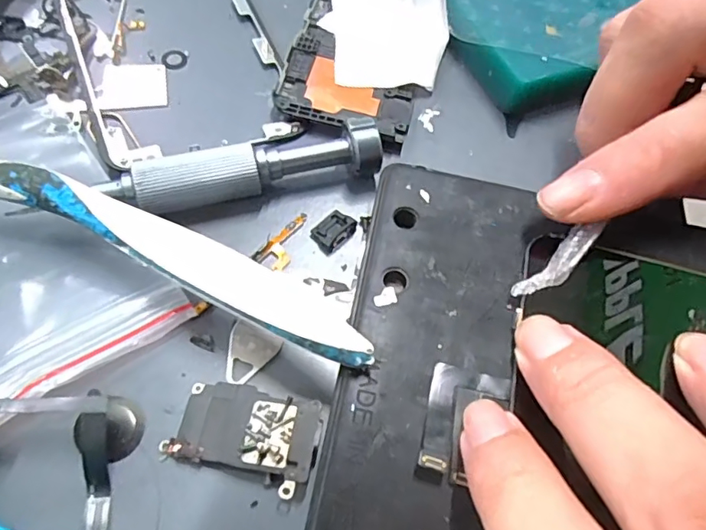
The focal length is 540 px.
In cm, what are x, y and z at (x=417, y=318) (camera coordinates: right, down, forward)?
(1.7, 1.4, 13.8)

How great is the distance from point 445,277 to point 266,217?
59mm

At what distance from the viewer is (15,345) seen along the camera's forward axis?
135 millimetres

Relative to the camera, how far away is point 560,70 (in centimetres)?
18.5

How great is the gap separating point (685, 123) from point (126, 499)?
163 millimetres

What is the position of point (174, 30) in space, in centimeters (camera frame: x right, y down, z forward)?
(-6.6, -8.7, 20.0)

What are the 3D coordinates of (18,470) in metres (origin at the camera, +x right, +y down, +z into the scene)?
(-0.078, 0.048, 0.126)

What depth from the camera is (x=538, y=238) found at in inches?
5.92

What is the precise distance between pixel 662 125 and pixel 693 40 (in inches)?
0.86

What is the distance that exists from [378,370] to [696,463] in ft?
0.218

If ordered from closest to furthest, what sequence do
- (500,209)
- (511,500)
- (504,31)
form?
1. (511,500)
2. (500,209)
3. (504,31)

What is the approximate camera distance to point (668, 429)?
92 mm

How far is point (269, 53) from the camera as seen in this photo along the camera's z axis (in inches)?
7.77

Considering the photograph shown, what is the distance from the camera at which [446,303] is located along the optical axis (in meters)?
0.141

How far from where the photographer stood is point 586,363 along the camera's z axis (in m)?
0.112

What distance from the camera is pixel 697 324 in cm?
14.3

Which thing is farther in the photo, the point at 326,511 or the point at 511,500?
the point at 326,511

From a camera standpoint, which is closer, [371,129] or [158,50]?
[371,129]

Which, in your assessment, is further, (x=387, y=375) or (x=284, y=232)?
(x=284, y=232)

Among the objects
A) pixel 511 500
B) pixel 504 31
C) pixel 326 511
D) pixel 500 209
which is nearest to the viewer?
pixel 511 500

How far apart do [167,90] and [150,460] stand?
12.3 cm

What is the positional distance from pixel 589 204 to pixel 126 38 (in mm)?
168

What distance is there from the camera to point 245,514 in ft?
0.416
